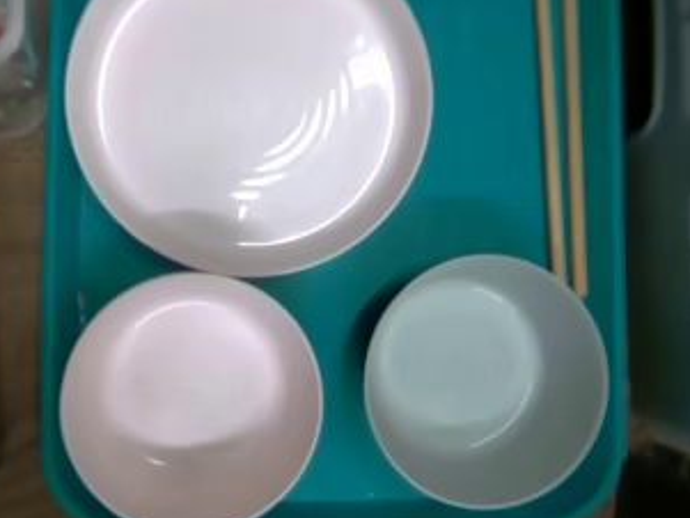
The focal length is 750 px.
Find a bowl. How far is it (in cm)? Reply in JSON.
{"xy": [484, 358], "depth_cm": 39.7}
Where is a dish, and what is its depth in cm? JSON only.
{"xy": [251, 69], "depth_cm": 39.3}
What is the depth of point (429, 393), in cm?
39.4
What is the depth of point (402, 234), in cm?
40.1
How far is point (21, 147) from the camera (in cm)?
38.9
